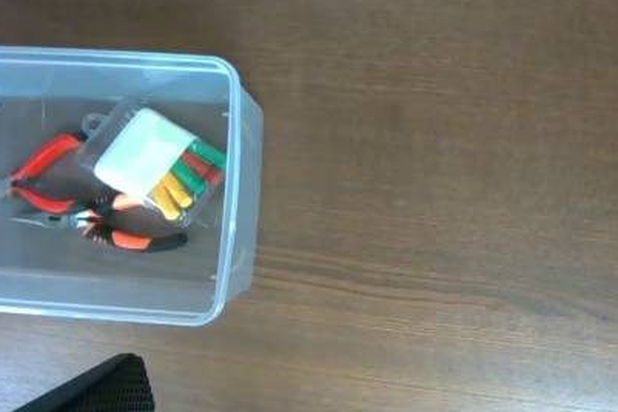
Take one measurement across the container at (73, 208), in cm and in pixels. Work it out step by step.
True size ~ 18.9 cm
Edges: (69, 315), (79, 50)
Size in pixels = sqrt((79 - 69)**2 + (315 - 50)**2) = 265 px
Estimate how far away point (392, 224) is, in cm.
43.2
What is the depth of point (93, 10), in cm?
46.1
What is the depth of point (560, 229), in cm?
42.2
